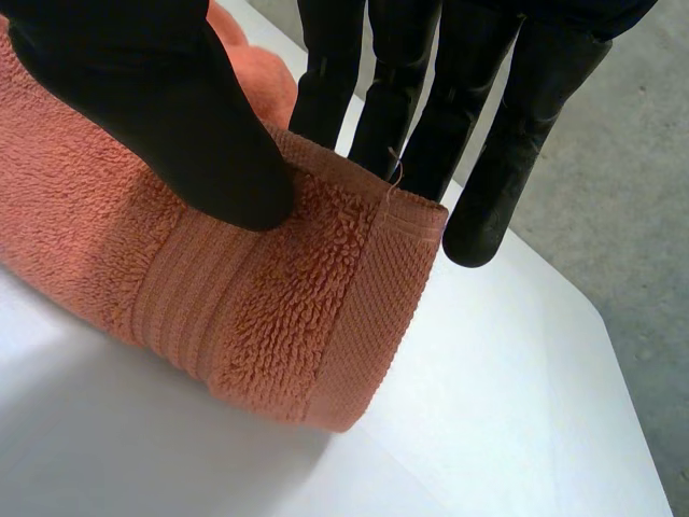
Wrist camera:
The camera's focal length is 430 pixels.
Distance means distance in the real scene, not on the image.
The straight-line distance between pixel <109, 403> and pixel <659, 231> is 27.6 inches.
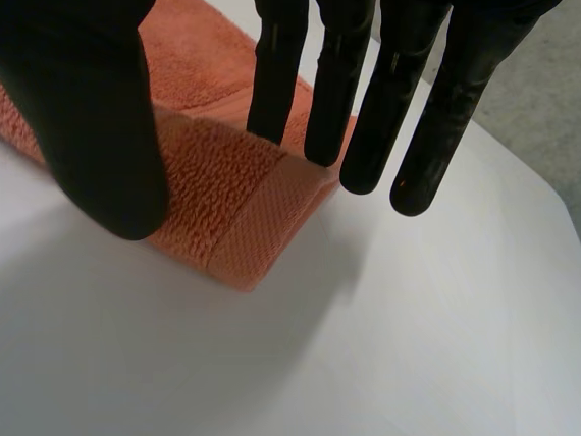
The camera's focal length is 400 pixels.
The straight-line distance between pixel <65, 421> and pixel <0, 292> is 1.3 inches.
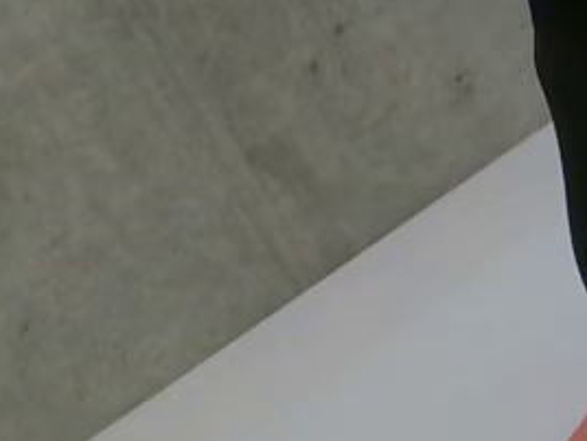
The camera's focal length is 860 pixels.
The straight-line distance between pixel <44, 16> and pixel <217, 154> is 6.7 inches.
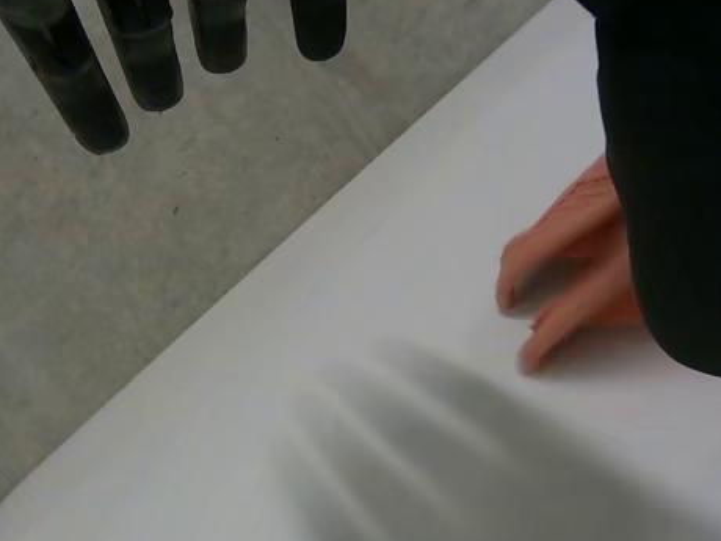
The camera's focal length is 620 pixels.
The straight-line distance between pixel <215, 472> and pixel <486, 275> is 7.3 inches.
